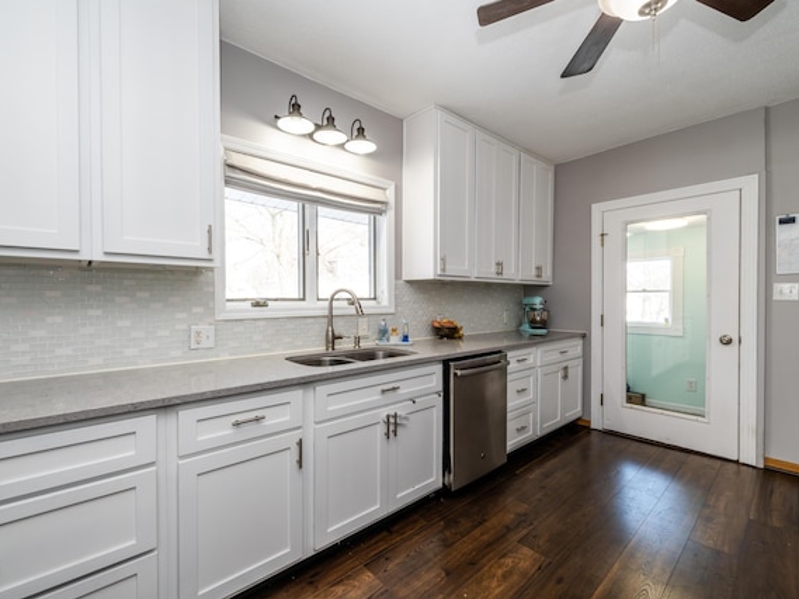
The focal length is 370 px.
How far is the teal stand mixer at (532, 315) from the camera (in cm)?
362.4
